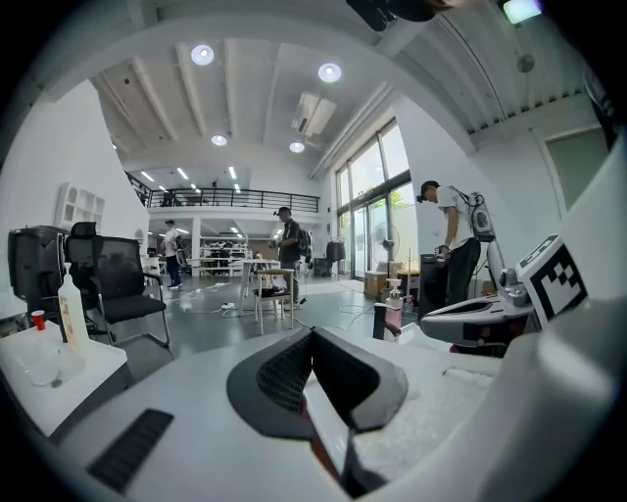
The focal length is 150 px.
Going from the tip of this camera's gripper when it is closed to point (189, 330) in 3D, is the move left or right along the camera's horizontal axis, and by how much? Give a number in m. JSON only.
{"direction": "left", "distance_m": 1.356}

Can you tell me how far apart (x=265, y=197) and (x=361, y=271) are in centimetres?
476.7

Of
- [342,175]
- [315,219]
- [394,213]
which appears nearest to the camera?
[394,213]

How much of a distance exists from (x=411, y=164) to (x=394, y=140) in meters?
1.330

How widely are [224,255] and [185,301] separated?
3450mm

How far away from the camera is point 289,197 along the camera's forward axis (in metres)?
6.161

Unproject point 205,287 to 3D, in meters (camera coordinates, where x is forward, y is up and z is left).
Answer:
(3.204, -0.923, 2.710)

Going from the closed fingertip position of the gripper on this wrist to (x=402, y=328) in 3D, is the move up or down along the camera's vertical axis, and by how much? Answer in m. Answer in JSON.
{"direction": "down", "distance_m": 0.301}

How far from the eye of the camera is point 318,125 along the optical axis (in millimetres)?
3973

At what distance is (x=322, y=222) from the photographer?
6349 mm

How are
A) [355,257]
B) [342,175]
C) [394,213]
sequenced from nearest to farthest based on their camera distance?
[394,213], [355,257], [342,175]

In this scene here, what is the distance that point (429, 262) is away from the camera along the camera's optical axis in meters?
1.555

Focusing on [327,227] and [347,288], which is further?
[327,227]

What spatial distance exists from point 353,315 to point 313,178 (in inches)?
246.80

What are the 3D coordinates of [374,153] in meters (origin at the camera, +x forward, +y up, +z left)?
(3.719, 2.909, -1.846)

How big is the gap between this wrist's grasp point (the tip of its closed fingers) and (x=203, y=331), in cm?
184.4

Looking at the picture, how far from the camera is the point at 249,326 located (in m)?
1.519

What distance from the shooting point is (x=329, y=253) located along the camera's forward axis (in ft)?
17.046

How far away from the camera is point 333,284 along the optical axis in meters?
4.072

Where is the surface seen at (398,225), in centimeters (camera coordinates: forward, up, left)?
(319.8, 60.4, -204.0)

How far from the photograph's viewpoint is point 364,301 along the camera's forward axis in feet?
8.213

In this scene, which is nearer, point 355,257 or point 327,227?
point 355,257

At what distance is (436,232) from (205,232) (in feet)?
25.834

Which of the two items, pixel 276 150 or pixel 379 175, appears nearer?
pixel 379 175

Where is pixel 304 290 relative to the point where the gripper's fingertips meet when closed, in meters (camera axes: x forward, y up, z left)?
(3.266, -0.868, 0.201)

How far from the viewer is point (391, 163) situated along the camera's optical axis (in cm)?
324.0

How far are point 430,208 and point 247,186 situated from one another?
690.6 cm
